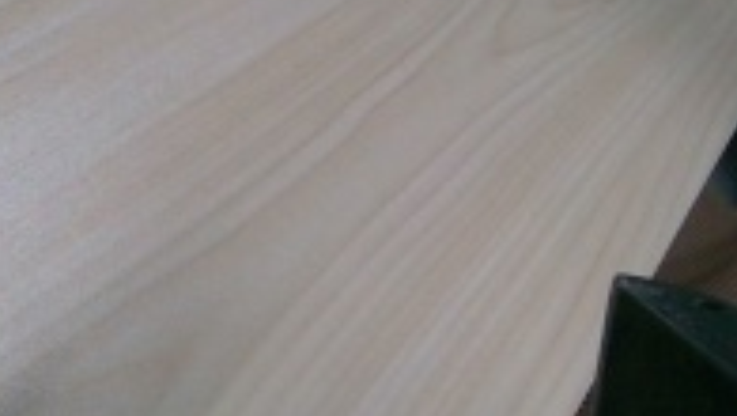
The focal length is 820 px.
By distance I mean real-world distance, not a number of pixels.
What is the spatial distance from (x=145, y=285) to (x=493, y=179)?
0.104 m

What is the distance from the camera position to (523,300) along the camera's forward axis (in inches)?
8.07

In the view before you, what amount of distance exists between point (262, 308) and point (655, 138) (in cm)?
16.0

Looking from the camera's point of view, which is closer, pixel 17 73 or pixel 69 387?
pixel 69 387

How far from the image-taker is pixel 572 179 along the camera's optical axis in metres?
0.239

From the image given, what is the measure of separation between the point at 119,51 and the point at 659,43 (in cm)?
20.1

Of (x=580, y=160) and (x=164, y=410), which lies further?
(x=580, y=160)

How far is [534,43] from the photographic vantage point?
26.2 centimetres

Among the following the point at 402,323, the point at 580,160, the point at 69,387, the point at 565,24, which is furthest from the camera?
the point at 565,24

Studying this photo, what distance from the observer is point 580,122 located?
0.836 ft

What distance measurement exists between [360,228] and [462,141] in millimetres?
48

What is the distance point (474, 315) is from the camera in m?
0.194

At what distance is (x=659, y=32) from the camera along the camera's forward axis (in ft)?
1.014

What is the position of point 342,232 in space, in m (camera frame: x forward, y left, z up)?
(0.183, 0.006, -0.006)

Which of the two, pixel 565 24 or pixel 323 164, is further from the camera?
pixel 565 24

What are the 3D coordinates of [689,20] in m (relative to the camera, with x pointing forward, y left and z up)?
(0.326, -0.112, 0.066)

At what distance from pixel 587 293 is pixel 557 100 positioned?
6.3 centimetres

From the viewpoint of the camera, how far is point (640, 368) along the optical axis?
0.095 metres

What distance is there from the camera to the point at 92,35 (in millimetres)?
170

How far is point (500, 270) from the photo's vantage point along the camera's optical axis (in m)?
0.205

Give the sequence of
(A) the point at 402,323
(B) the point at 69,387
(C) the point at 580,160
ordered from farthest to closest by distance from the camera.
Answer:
(C) the point at 580,160
(A) the point at 402,323
(B) the point at 69,387

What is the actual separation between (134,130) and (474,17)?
0.122 metres

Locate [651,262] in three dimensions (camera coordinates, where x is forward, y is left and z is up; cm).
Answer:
(24.1, -7.5, -1.6)
